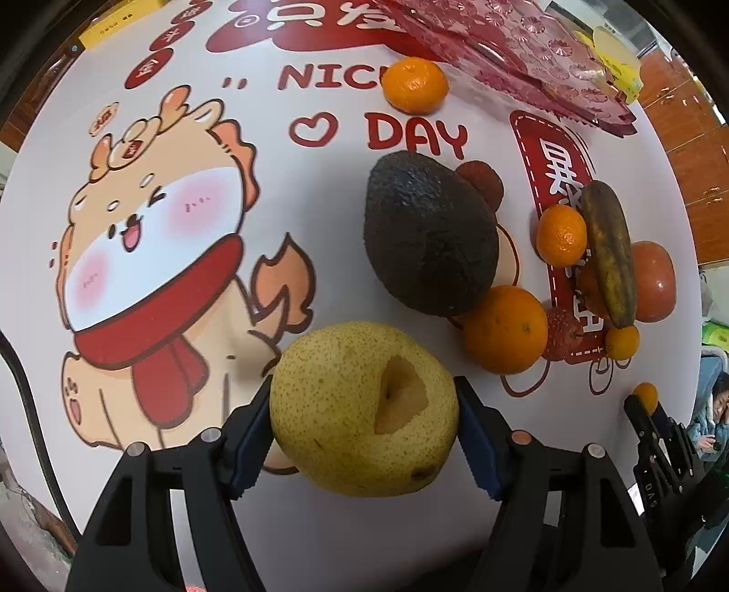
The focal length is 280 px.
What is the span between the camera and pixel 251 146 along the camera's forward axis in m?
0.137

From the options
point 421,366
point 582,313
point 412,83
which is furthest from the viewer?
point 582,313

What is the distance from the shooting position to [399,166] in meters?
0.104

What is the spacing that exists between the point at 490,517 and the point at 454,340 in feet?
0.453

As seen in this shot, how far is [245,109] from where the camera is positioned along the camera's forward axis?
0.451 ft

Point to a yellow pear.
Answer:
(364,410)

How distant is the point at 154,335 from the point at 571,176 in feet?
1.052

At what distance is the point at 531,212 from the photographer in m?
0.158

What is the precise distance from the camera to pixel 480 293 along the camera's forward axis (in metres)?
0.107

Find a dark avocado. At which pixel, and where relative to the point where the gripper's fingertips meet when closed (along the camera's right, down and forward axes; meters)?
(428, 237), offset (0.023, -0.060, -0.037)

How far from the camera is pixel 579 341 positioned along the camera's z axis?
4.98 inches

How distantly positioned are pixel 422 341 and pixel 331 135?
130 millimetres

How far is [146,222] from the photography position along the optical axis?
0.126 meters

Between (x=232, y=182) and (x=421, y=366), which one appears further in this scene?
(x=232, y=182)

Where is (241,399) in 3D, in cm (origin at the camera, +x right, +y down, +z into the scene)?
(-6.2, 4.6, 12.9)

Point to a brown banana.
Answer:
(608, 254)

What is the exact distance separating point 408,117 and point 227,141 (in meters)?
0.116

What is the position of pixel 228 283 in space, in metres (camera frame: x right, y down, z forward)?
(-0.069, -0.013, 0.132)

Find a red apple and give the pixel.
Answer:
[654, 280]

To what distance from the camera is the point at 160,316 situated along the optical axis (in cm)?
12.5
